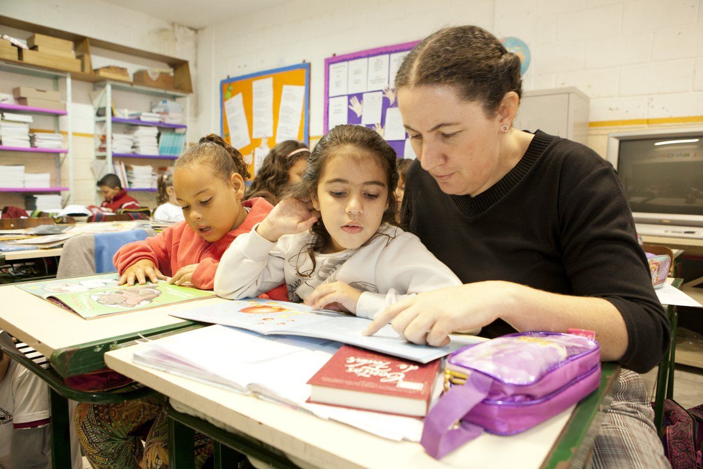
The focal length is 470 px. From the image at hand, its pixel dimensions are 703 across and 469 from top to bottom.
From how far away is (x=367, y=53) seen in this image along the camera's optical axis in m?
4.47

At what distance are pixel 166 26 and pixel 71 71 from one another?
1.48 metres

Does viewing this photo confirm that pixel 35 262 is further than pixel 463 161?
Yes

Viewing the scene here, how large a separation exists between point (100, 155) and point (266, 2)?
2477 mm

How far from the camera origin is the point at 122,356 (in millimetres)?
743

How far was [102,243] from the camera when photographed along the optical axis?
76.5 inches

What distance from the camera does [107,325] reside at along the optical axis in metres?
0.88

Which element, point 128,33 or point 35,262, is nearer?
point 35,262

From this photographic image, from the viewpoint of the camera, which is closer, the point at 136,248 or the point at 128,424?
the point at 128,424

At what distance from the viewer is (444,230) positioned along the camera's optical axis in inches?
45.6

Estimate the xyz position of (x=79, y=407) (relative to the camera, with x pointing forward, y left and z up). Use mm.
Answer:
(1154, 670, -426)

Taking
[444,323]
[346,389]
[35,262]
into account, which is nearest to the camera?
[346,389]

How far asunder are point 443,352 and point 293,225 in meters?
0.58

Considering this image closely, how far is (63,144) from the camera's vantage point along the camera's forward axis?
5000 mm

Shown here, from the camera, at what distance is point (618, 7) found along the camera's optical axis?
3205 millimetres

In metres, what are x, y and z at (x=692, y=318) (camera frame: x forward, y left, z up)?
(3.16, -2.30, -0.56)

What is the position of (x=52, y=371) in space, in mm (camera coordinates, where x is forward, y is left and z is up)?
(958, 610, -279)

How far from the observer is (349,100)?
15.2 ft

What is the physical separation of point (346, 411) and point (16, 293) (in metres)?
1.02

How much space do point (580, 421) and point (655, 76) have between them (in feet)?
11.2

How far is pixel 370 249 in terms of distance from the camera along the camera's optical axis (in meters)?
1.13

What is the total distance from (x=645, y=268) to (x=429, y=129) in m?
0.46

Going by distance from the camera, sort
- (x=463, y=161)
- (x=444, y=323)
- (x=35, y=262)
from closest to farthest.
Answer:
(x=444, y=323)
(x=463, y=161)
(x=35, y=262)
